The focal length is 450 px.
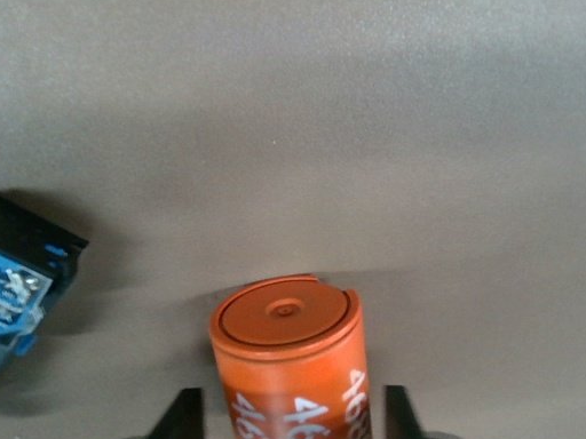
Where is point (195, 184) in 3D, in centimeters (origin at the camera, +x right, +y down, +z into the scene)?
(-3.0, -1.1, 13.8)

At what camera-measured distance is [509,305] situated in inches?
6.46

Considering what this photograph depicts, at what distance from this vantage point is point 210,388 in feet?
0.527

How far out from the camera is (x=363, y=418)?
0.128 m

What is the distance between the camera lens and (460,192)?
0.486ft

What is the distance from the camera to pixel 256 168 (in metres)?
0.139

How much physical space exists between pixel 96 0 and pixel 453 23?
0.100 meters

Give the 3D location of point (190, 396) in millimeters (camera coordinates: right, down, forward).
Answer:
(-34, 59, 148)

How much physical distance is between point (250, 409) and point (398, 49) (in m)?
0.113

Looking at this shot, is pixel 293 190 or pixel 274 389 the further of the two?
pixel 293 190

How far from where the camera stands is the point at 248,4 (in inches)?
4.93

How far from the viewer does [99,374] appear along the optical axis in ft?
0.505

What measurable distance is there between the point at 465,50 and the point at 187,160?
9.1 cm

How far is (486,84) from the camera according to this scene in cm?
13.8

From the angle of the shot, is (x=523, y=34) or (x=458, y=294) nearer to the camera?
(x=523, y=34)

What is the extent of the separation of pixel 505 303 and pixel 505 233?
0.029 meters

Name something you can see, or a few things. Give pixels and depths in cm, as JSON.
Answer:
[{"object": "orange cylinder", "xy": [292, 394], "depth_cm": 11.6}]

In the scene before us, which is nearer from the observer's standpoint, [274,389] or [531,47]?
[274,389]
